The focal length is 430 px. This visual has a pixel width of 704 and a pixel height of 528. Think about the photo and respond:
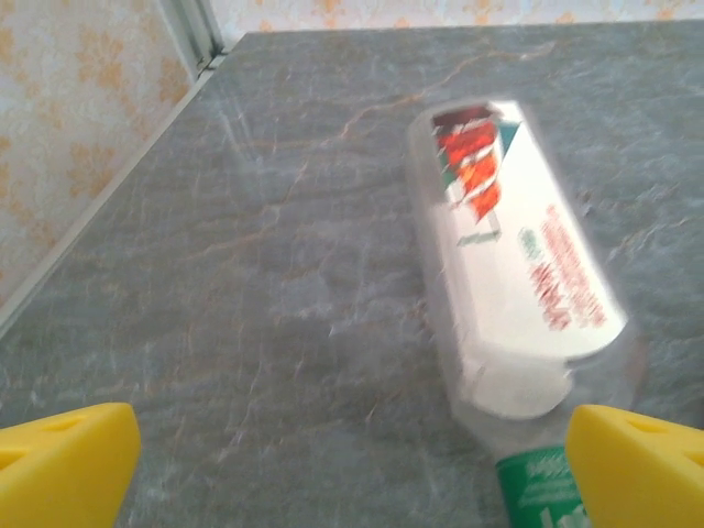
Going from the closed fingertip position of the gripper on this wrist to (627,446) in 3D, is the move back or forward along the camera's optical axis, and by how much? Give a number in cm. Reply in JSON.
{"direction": "back", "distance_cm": 1.8}

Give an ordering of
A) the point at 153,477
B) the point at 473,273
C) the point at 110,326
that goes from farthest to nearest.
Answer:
the point at 110,326 > the point at 153,477 > the point at 473,273

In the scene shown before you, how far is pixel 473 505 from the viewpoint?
0.507 feet

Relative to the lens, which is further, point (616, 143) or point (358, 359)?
point (616, 143)

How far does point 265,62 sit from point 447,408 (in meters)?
0.343

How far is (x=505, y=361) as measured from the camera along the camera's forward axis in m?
0.129

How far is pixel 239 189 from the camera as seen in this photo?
0.283 m

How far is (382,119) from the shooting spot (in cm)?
30.9

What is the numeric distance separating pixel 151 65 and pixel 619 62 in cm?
40.7

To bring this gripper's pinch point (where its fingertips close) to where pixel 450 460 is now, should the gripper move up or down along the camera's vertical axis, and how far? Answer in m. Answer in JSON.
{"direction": "down", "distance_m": 0.040}

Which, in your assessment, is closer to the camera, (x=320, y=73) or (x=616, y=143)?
(x=616, y=143)

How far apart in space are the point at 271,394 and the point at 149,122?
347 millimetres

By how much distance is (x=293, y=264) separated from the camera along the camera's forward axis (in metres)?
0.237

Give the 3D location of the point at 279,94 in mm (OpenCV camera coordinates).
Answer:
(-54, -139, 352)

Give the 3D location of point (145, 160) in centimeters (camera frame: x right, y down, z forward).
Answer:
(-15.0, -7.8, 32.1)

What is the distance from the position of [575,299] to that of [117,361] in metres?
0.206

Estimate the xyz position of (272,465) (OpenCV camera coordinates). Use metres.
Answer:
(-0.030, 0.081, 0.173)

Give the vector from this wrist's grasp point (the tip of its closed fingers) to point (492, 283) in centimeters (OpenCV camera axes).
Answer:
(4.6, -2.9, 4.5)

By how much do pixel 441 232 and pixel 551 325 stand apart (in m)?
0.052

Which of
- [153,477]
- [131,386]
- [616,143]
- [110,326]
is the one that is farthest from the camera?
[616,143]

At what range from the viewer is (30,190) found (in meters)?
0.323

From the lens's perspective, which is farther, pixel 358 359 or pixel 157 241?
pixel 157 241

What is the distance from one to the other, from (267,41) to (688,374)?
415 millimetres

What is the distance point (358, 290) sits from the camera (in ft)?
0.721

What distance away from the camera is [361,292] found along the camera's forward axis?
22.0 cm

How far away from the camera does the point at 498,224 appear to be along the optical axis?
15.1 cm

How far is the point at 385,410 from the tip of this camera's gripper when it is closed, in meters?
0.092
